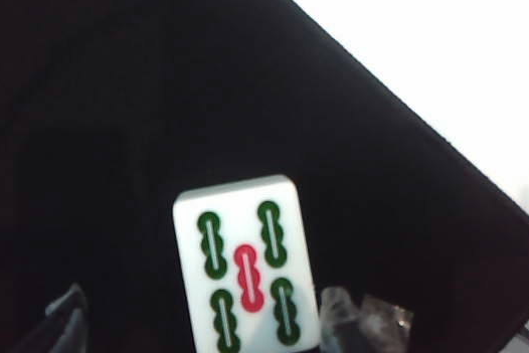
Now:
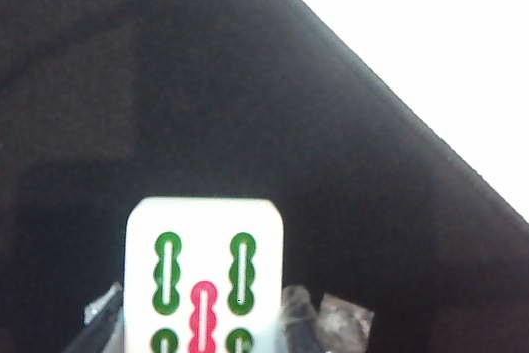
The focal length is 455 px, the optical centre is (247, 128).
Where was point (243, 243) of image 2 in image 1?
[268, 210]
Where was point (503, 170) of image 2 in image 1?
[490, 148]
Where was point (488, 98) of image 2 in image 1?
[474, 86]
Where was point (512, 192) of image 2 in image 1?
[499, 167]
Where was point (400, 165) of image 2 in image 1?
[400, 145]
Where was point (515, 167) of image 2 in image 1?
[500, 145]
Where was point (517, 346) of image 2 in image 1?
[508, 302]
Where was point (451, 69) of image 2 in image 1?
[441, 62]
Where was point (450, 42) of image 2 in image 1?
[439, 39]
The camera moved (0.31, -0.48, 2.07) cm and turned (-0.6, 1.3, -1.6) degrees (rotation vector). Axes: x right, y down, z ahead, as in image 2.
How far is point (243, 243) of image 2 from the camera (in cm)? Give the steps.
In image 1: (268, 210)
Lens distortion: small
Corrected for the turn = (268, 210) rotated by (0.6, -1.3, 1.6) degrees = (255, 205)
Parallax in y = 205 - 243 = -38 px
Pixels from centre = 205 - 128 = 77 px
Depth = (focal length × move down - pixels from centre × move ahead) / parallax = (455 × (-0.48) - 77 × 2.07) / (-38) = (-218.4 - 159.39) / (-38) = -377.79 / (-38) = 9.9 cm
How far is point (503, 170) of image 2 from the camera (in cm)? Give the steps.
In image 1: (490, 148)
Lens distortion: small
Corrected for the turn = (490, 148) rotated by (0.6, -1.3, 1.6) degrees = (476, 150)
Parallax in x = 476 - 503 = -27 px
Pixels from centre = 476 - 247 = 229 px
Depth = (focal length × move right - pixels from centre × move ahead) / parallax = (455 × 0.31 - 229 × 2.07) / (-27) = (141.05 - 474.03) / (-27) = -332.98 / (-27) = 12.3 cm
